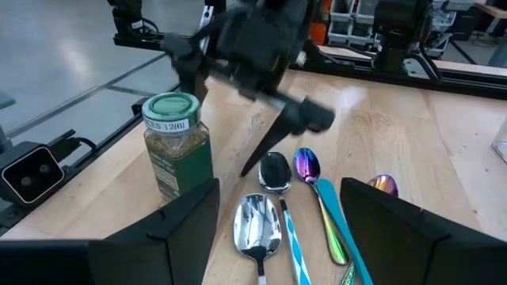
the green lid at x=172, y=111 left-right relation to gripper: Left.
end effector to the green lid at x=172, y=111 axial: 95 millimeters.
